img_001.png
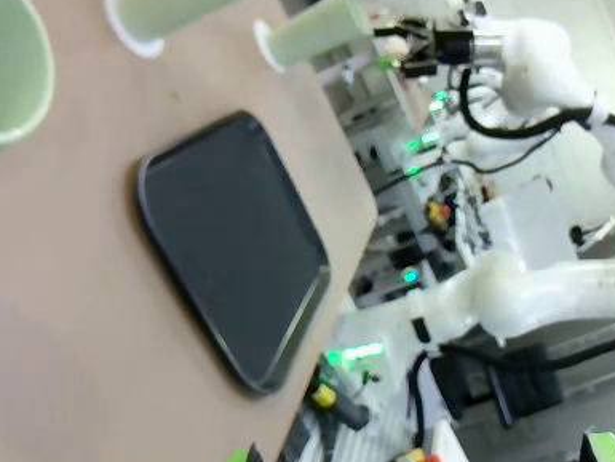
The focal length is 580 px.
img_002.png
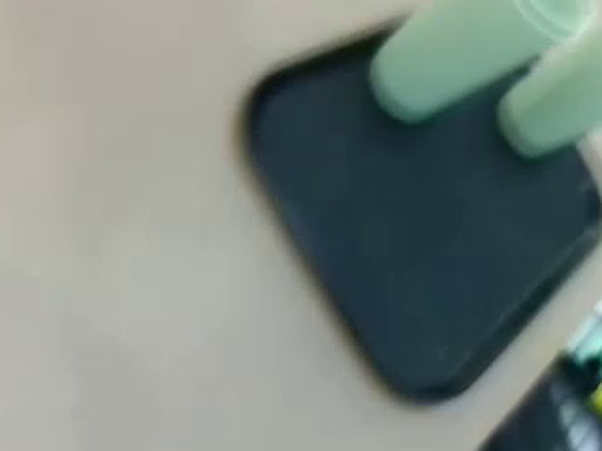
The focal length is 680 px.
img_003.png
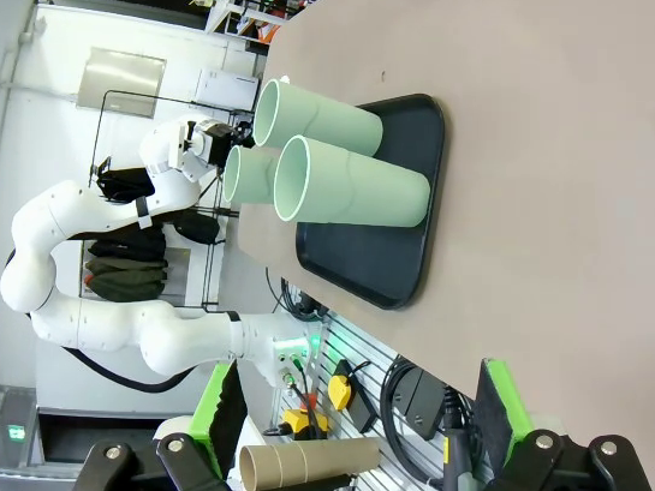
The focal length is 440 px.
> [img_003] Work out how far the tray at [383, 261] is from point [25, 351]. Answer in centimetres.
475.1 cm
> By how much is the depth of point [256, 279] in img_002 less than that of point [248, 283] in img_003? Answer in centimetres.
340.4 cm
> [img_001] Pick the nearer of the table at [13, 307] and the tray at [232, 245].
The table
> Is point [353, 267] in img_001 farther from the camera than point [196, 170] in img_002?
Yes
